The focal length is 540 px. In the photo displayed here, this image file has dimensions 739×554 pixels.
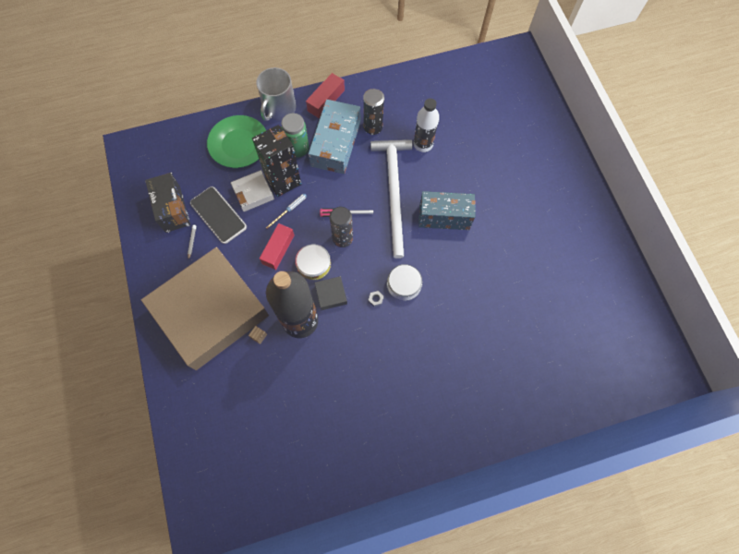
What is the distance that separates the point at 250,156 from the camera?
1.460 meters

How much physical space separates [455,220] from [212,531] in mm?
901

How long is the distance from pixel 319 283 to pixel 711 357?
92.6 centimetres

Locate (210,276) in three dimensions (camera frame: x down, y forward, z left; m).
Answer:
(-0.001, 1.284, 0.377)

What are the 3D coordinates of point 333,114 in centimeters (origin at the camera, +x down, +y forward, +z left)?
(-43.3, 144.2, 9.5)

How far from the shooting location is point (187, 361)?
1.217 m

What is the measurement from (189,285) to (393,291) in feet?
1.579

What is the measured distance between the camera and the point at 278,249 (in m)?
1.339

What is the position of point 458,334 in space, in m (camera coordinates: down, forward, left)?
(0.140, 1.312, -0.216)

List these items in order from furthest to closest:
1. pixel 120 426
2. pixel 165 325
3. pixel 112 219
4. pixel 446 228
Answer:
pixel 112 219 → pixel 120 426 → pixel 446 228 → pixel 165 325

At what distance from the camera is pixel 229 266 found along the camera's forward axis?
4.242ft

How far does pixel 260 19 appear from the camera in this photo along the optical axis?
8.019ft

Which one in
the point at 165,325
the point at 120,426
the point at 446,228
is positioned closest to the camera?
the point at 165,325

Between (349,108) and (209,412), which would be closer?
(209,412)

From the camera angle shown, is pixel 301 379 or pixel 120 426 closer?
pixel 301 379

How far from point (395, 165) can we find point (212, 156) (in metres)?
0.490

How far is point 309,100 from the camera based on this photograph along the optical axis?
1.481 metres

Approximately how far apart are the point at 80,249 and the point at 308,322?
130.7 centimetres

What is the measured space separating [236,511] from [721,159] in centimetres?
225.2

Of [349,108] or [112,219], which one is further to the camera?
[112,219]

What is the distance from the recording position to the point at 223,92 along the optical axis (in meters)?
2.312

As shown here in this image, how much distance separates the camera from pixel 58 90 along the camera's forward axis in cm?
230.9

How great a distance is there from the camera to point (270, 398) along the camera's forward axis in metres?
1.259
